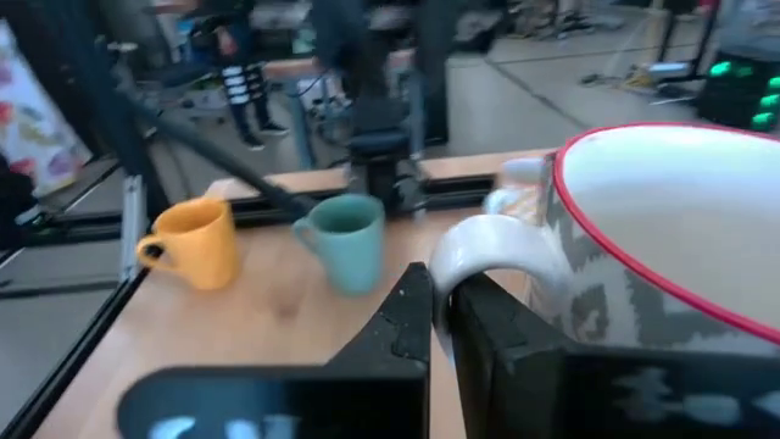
width of the blue mug: 9.1 cm
closer to viewer the handle at (491, 242) vs the blue mug: The handle
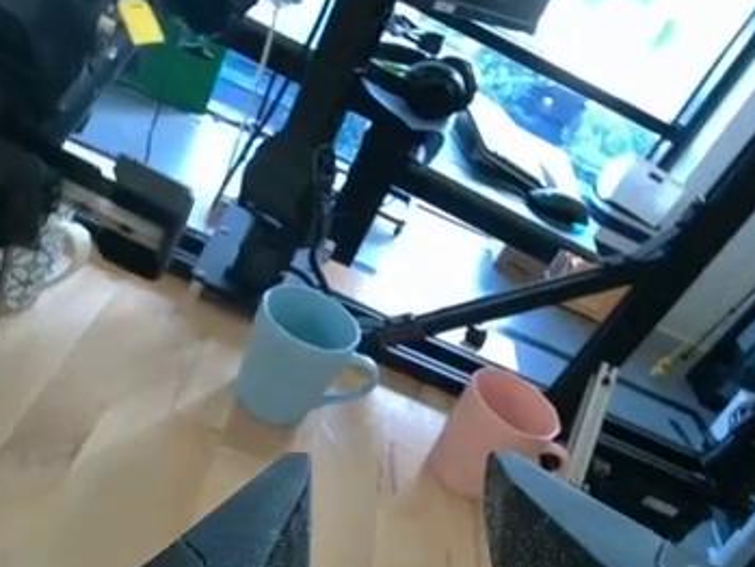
closer to viewer the patterned mug at (53, 260) vs the pink mug at (524, 431): The patterned mug
